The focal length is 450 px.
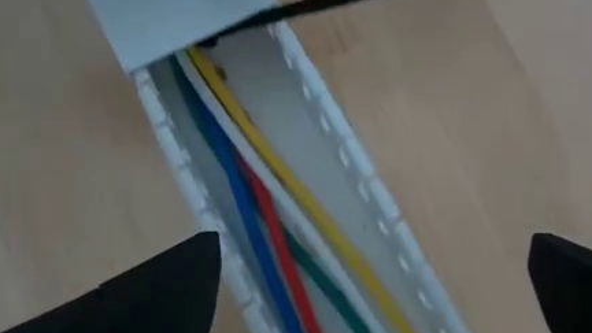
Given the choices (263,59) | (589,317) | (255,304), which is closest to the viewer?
(589,317)

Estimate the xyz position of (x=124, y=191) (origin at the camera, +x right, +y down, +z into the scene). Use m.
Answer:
(-0.066, 0.010, 0.178)

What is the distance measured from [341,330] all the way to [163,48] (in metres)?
0.113

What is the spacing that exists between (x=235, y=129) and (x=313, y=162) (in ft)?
0.108

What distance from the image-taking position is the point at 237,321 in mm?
162

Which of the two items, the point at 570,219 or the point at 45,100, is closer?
the point at 570,219

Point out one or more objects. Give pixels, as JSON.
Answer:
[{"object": "cables", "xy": [288, 270]}]

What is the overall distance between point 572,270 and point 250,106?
5.17 inches

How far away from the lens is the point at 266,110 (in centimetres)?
18.3

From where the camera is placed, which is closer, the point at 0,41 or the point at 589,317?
the point at 589,317

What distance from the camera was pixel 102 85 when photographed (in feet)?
0.621

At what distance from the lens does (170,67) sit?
0.187 metres

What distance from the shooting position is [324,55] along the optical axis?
0.615 ft

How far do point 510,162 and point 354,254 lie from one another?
2.84 inches

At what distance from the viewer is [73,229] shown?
176 millimetres

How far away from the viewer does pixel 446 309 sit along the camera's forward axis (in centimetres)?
15.8

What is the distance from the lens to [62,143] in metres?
0.185

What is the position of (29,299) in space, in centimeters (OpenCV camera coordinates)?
(-9.8, 4.9, 17.0)
